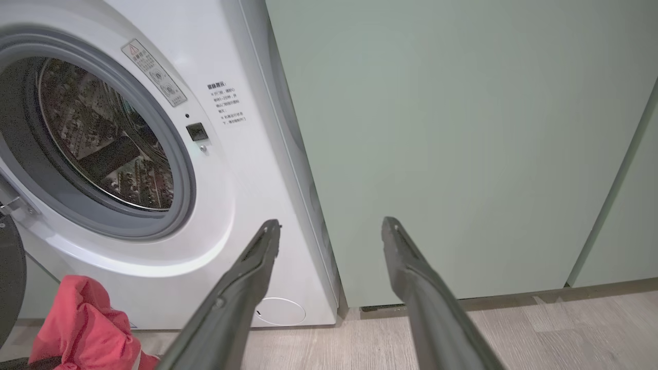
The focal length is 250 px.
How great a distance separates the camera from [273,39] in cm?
26.0

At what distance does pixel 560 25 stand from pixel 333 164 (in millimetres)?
276

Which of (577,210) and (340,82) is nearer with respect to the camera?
(340,82)

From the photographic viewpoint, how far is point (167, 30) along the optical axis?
0.246 metres

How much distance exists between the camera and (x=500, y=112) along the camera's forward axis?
0.282 m

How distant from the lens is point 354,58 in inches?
10.19

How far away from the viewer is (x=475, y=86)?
0.880 feet

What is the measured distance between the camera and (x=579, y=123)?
0.284m

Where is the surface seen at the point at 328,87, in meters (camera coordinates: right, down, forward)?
(0.000, -0.108, 0.276)

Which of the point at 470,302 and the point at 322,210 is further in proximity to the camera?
the point at 470,302

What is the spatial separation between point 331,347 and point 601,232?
1.708 feet

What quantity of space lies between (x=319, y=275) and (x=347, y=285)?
2.36 inches

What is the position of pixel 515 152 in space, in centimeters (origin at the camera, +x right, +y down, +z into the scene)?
(23.3, -4.1, 30.7)

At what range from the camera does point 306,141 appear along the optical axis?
0.311 m

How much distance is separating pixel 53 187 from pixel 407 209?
603mm

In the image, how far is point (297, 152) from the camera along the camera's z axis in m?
0.333
